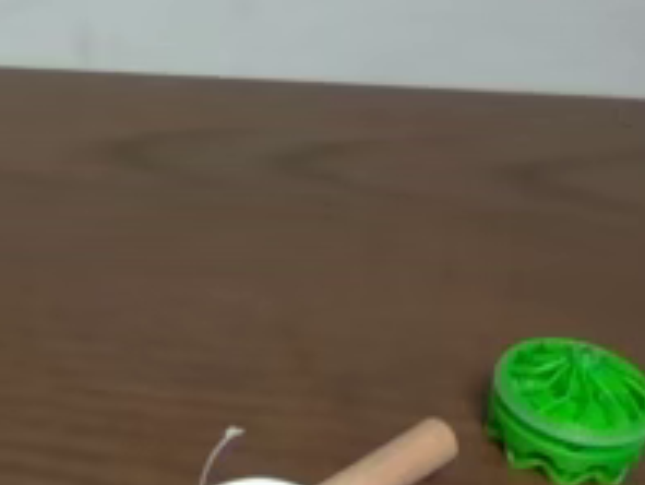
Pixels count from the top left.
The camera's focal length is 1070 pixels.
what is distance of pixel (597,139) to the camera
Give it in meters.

0.593 meters

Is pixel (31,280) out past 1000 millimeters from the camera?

No

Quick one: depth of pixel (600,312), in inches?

17.7 inches

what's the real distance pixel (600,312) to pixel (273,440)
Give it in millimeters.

160 millimeters

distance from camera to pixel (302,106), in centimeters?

59.2 centimeters

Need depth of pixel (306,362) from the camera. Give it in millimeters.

399 millimeters

